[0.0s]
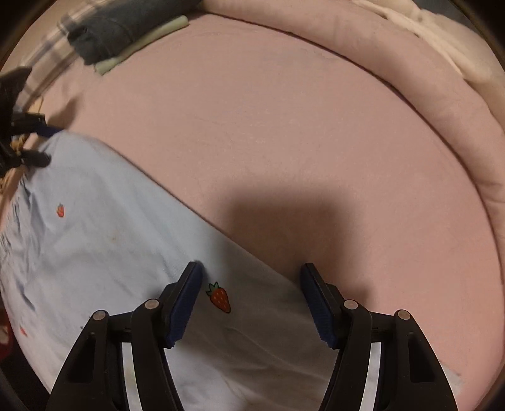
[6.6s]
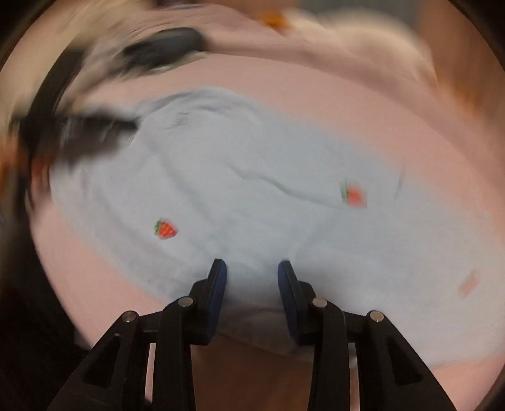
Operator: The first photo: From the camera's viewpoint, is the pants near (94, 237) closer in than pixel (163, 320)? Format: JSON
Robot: {"result": false}
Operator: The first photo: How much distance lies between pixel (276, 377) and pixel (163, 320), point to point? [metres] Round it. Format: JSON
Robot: {"result_m": 0.08}
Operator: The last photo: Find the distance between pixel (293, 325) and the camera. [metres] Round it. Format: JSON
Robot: {"result_m": 0.07}
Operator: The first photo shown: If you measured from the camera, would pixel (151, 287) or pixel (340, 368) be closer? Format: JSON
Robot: {"result": "pixel (340, 368)"}
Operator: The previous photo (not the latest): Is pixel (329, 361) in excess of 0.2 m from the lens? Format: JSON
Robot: {"result": false}
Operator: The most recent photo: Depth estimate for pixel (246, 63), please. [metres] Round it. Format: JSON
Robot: {"result_m": 0.25}
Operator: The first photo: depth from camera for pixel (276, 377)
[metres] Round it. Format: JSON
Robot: {"result_m": 0.09}
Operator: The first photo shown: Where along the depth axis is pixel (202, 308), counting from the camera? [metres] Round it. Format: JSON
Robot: {"result_m": 0.10}
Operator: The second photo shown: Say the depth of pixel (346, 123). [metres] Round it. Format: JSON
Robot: {"result_m": 0.15}
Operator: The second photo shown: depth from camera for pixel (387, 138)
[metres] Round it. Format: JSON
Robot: {"result_m": 0.14}
